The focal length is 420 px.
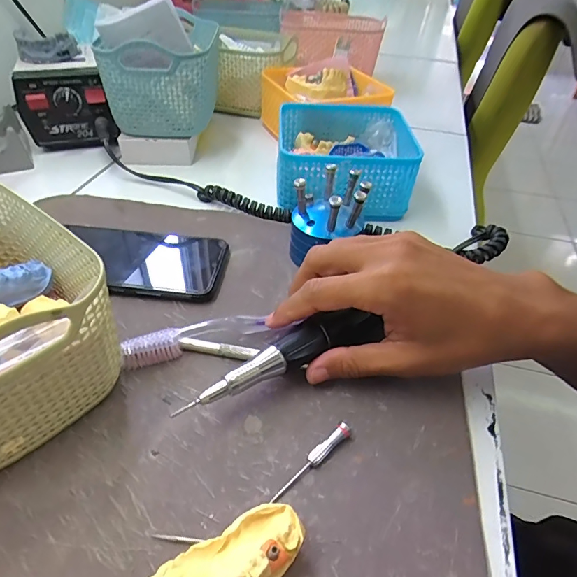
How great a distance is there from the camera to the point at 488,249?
0.37m

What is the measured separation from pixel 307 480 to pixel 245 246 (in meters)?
0.21

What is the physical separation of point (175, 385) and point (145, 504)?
7.3cm

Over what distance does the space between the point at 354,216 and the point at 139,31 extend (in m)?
0.31

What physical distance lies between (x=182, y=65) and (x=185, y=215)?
5.63 inches

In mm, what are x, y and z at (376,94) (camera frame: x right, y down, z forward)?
(108, -238, 534)

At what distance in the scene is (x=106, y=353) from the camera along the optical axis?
8.85 inches

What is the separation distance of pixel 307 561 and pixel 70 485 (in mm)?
124

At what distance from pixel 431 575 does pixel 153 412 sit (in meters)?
0.17

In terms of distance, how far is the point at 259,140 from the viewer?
1.781 feet

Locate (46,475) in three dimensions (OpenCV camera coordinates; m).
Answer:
(-0.125, 0.097, 0.210)

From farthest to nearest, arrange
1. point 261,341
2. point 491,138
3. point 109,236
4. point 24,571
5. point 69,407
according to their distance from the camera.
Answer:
point 491,138 > point 109,236 > point 261,341 > point 69,407 > point 24,571

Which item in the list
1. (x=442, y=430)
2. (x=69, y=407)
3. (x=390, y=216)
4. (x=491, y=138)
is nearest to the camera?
(x=69, y=407)

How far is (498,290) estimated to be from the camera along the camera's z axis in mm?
237

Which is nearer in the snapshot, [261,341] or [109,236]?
[261,341]

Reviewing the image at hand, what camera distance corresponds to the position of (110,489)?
20.7cm

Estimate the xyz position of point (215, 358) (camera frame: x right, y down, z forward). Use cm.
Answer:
(-4.9, 4.7, 27.6)

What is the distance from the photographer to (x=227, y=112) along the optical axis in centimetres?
60.3

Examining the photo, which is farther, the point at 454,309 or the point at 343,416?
the point at 343,416

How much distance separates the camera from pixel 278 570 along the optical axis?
171 mm

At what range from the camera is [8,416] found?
0.19 metres

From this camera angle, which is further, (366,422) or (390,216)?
(390,216)

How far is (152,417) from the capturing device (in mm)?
240
